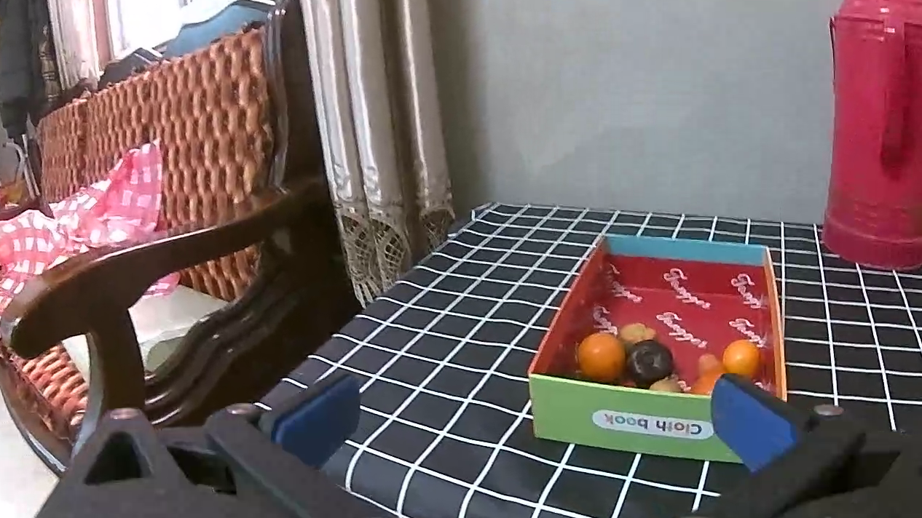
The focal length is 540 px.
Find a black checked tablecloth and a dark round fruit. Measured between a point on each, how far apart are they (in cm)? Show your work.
Black checked tablecloth: pixel (879, 332), depth ~ 43.2 cm
Dark round fruit: pixel (649, 362), depth ~ 39.6 cm
Offset across the image ~ 23.4 cm
Depth offset = 43.2 - 39.6 = 3.6 cm
Straight-line distance = sqrt(offset across the image**2 + depth offset**2) = sqrt(23.4**2 + 3.6**2) = 23.7 cm
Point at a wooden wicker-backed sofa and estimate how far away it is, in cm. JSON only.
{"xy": [218, 132], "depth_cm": 84.1}
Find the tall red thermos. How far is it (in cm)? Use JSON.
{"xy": [888, 144], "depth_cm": 46.5}
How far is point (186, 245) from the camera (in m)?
0.594
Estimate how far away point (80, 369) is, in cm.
57.1
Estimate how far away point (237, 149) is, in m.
0.822
